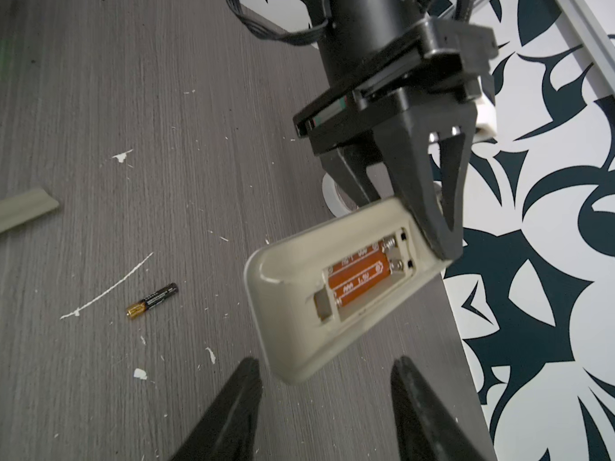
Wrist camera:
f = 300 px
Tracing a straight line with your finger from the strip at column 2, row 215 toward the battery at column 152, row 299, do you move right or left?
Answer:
right
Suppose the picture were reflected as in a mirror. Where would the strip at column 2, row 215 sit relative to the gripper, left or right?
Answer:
right
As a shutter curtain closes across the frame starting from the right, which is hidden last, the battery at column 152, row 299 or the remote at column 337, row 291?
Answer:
the battery
